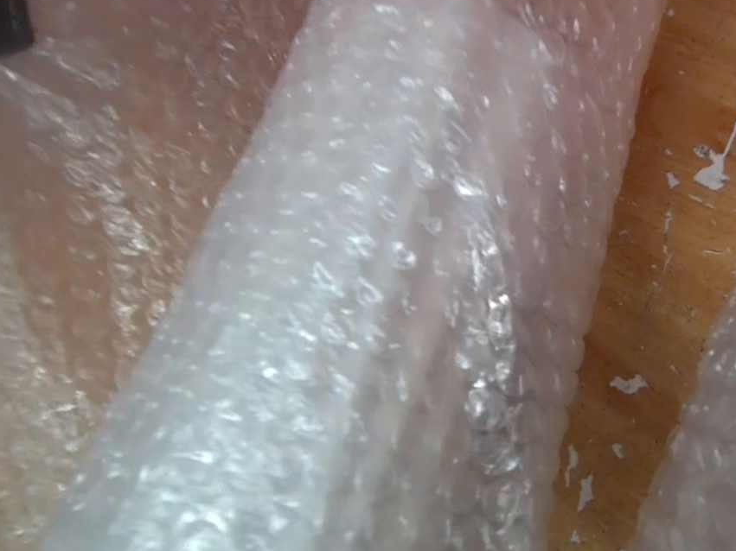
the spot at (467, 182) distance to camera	13.6 centimetres.
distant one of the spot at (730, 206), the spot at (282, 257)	The spot at (730, 206).
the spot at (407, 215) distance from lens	13.7 centimetres.
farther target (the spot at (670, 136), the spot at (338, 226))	The spot at (670, 136).
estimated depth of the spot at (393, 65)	14.8 centimetres.
